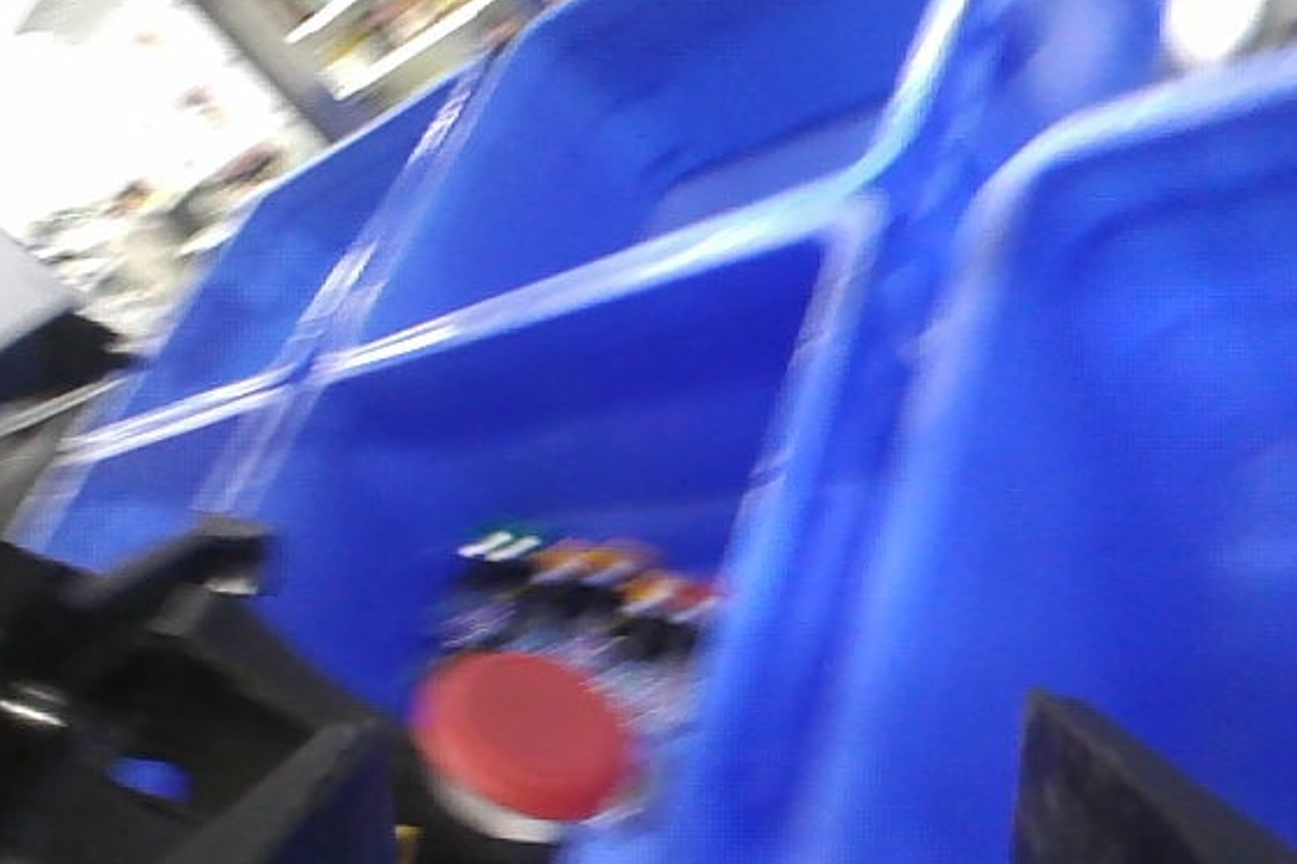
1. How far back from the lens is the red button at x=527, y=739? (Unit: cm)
It's 18.3 cm away.
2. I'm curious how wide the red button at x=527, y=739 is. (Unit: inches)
1.5 in or so.
